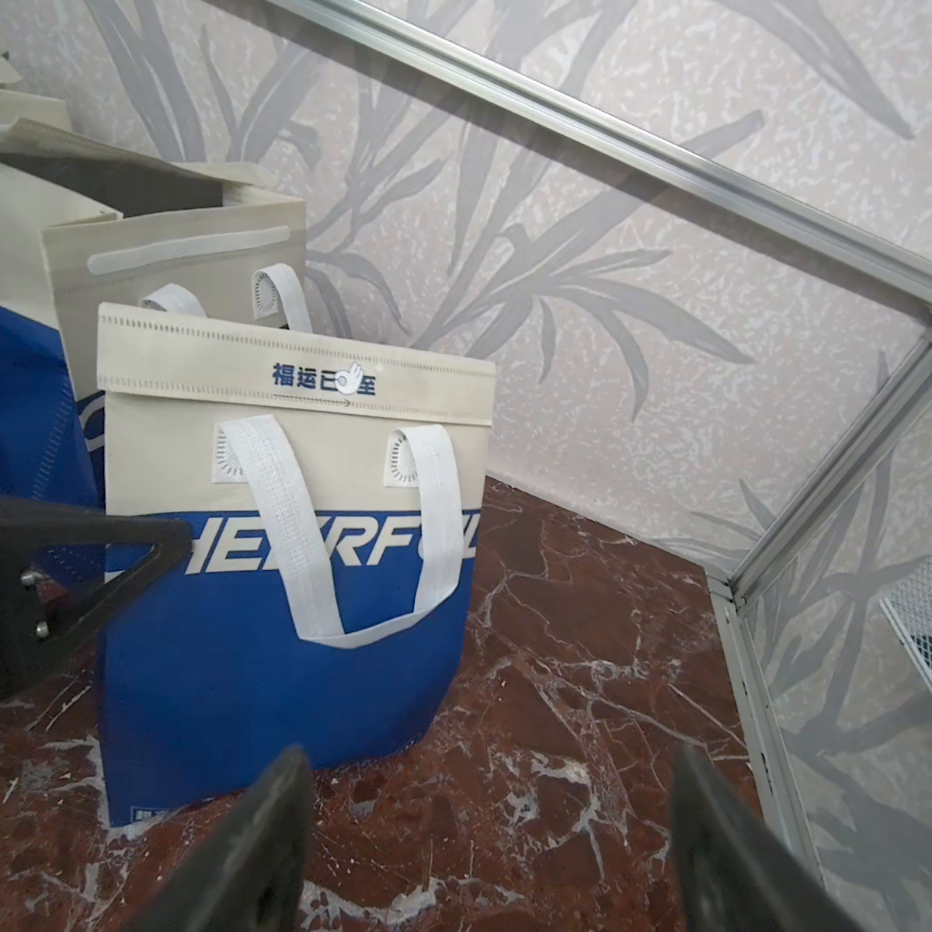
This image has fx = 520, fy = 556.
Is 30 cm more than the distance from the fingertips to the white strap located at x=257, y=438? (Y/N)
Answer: Y
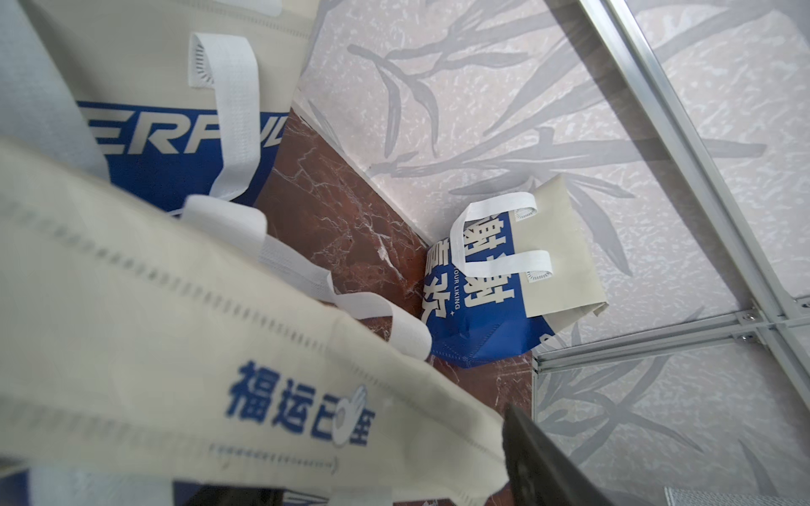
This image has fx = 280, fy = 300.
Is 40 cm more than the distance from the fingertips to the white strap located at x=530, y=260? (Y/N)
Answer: Y
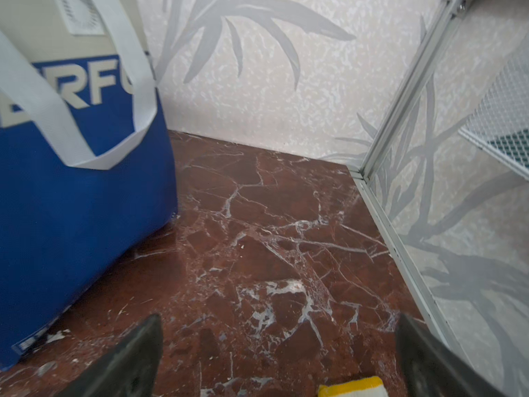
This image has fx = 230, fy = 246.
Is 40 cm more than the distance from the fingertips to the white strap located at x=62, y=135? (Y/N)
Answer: Y
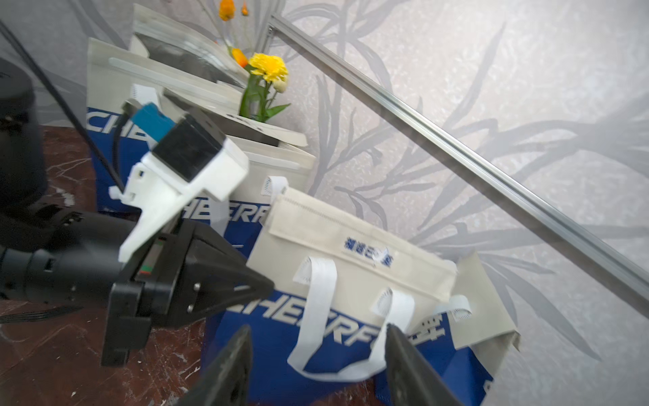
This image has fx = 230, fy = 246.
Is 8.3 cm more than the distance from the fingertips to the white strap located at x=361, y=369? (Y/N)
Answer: N
